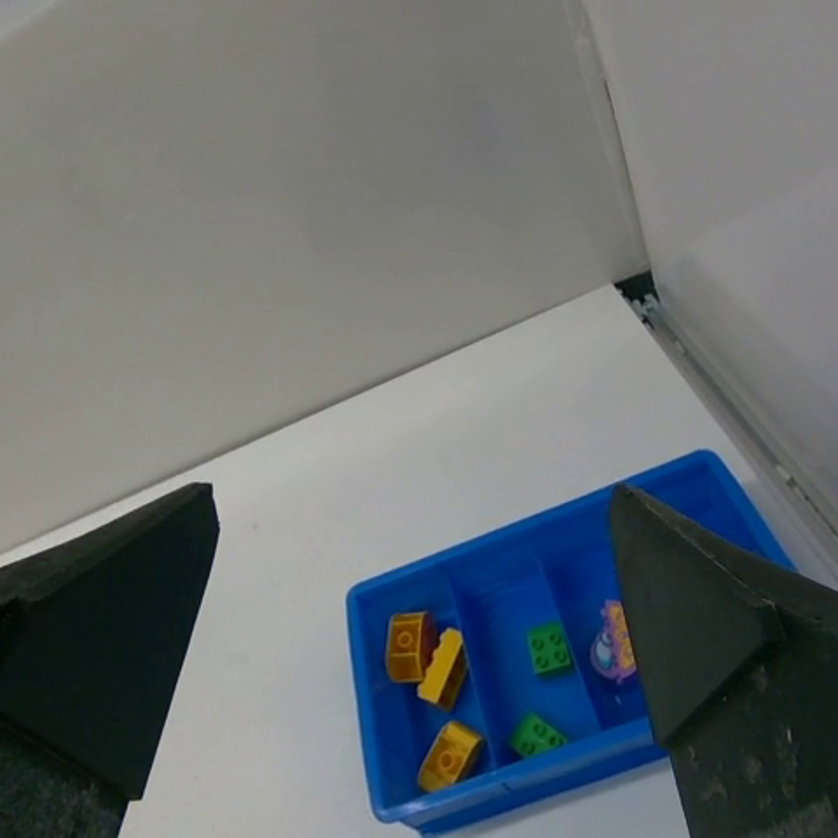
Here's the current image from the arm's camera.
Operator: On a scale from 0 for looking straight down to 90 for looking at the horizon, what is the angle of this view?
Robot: ~46°.
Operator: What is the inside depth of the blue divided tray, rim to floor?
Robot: ~78 millimeters.
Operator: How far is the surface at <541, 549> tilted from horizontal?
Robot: ~90°.
